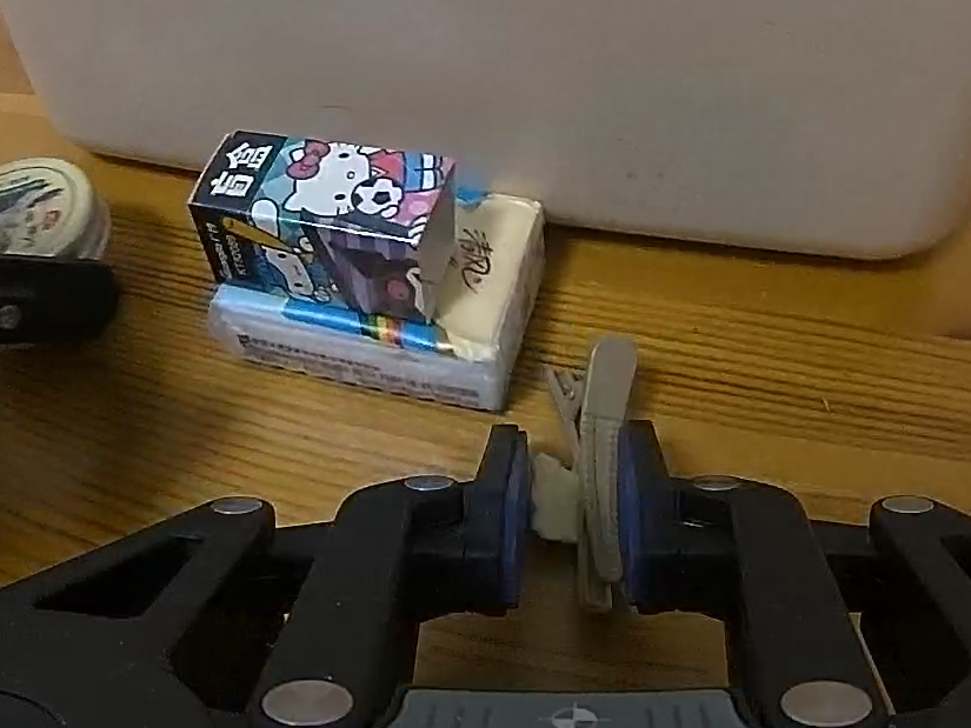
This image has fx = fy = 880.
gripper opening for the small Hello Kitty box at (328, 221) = 33 mm
